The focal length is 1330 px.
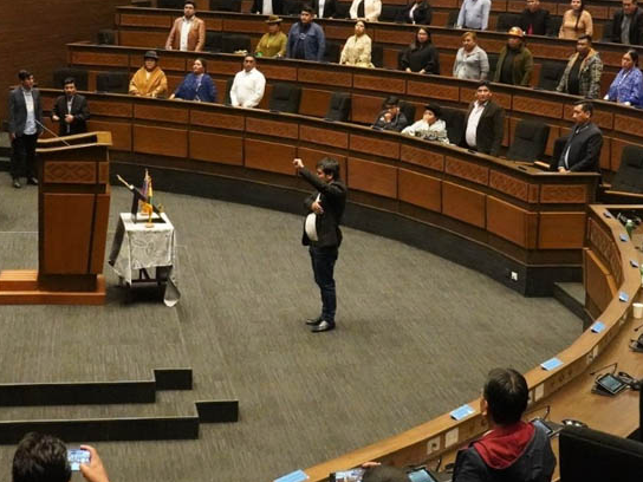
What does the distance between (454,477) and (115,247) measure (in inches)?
236

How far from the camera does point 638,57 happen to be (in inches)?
523

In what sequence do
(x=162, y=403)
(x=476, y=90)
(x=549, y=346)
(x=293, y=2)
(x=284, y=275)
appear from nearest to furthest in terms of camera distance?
(x=162, y=403)
(x=549, y=346)
(x=284, y=275)
(x=476, y=90)
(x=293, y=2)

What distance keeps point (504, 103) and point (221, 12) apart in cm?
510

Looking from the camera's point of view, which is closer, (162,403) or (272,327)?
(162,403)

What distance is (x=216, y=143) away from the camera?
14.1 m

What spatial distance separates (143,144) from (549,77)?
4.41 meters

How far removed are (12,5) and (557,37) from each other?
663 cm

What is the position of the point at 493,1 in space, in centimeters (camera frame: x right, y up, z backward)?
(207, 287, -1596)

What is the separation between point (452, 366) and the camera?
8.74m

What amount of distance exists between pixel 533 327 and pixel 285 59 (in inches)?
241

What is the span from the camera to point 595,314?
9377mm

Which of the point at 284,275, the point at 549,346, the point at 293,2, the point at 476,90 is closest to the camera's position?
the point at 549,346

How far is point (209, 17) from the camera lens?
16.9m

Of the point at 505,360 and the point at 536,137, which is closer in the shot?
the point at 505,360

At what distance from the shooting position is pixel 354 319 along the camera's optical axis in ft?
32.0

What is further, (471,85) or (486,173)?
(471,85)

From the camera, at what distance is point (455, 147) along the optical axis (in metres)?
12.0

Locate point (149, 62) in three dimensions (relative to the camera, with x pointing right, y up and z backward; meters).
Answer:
(-1.89, 1.97, -14.73)

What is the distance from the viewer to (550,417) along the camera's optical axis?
5443 millimetres

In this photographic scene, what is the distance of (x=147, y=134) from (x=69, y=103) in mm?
945

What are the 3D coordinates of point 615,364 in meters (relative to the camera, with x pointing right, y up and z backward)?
(1.33, -0.56, -6.04)

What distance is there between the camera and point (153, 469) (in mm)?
6986
